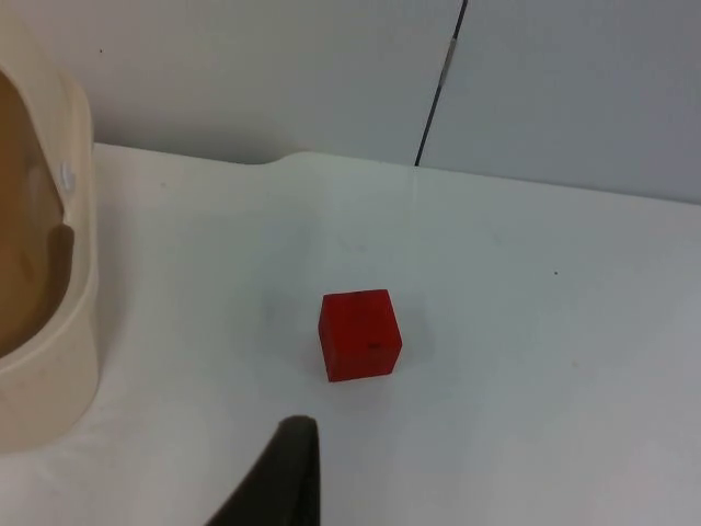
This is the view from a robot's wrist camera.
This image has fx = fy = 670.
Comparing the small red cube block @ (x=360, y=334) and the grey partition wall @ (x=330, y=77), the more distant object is the grey partition wall.
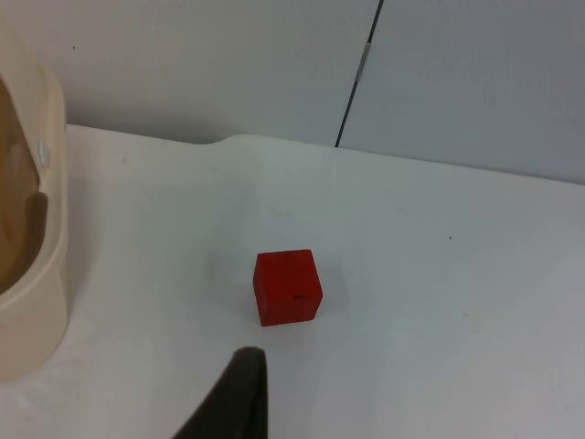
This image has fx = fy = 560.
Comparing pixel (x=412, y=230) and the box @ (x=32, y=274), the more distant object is pixel (x=412, y=230).
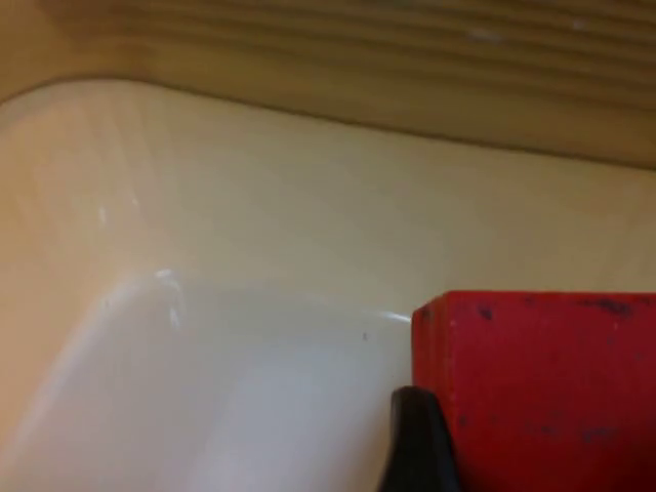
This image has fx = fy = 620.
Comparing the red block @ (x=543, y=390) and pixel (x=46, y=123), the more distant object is pixel (x=46, y=123).
